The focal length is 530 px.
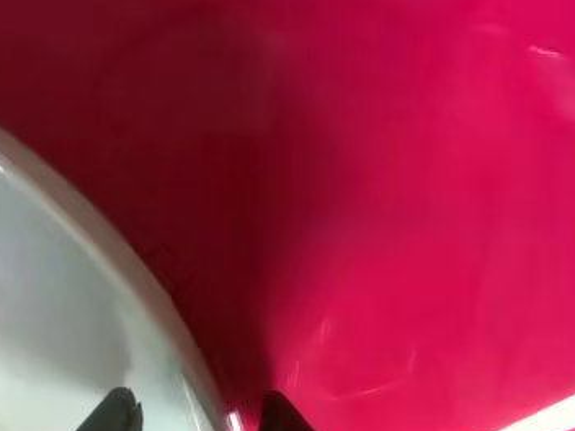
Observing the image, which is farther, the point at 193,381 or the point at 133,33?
the point at 193,381

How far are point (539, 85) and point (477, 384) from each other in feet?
0.17

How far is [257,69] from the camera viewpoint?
3.31 inches

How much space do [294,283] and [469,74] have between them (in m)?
0.04

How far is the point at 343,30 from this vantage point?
8.1 centimetres

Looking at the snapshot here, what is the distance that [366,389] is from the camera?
0.11 m

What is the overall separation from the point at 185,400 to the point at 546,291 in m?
0.07

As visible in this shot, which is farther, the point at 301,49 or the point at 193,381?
the point at 193,381

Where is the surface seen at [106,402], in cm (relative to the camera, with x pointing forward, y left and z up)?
(8.1, 2.9, -3.0)

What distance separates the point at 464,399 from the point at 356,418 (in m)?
0.02

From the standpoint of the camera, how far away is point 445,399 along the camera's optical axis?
105 millimetres

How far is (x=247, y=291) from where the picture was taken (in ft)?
0.33

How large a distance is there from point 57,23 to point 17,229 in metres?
0.05

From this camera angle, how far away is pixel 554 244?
90 millimetres

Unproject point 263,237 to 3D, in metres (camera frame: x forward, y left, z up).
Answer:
(0.097, 0.005, -0.004)

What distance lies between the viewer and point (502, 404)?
0.333ft

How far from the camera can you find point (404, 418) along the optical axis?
0.11m

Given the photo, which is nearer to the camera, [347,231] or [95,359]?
[347,231]

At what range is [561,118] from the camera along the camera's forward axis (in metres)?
0.08

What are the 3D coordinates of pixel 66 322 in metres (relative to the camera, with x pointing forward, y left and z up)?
(0.115, 0.051, -0.025)
